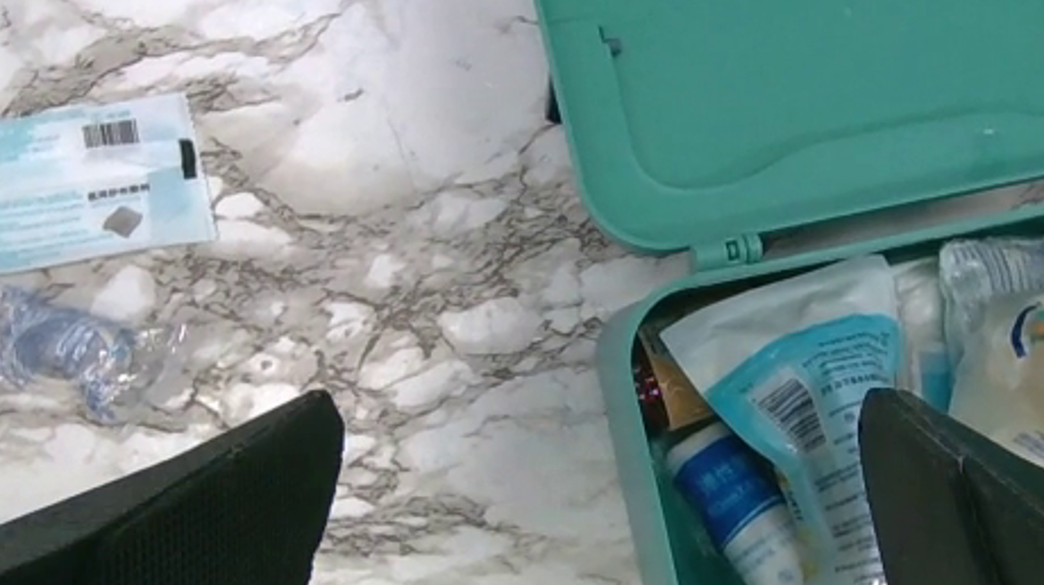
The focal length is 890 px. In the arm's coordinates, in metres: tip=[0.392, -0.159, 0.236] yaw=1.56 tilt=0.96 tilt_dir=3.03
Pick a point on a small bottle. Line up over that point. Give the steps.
Small bottle: at (713, 468)
Going straight down, the gripper lands at: (544, 388)
Gap right in the image ≈ 0.062 m
Gap up in the image ≈ -0.030 m
Image right, in the arm's axes = (cos(yaw), sin(yaw)) = (cos(1.56), sin(1.56)) = (0.011, 1.000)
Image up, in the arm's axes = (-sin(yaw), cos(yaw)) = (-1.000, 0.011)
Move = gap right × image right + gap up × image up = 0.062 × (0.011, 1.000) + (-0.030) × (-1.000, 0.011) = (0.031, 0.062) m
New position = tip + move = (0.392, -0.159) + (0.031, 0.062) = (0.423, -0.097) m
Length of the move = √(0.031² + 0.062²) = 0.069 m
Already lined up (within 0.02 m)? 0.069 ≥ 0.02, so no
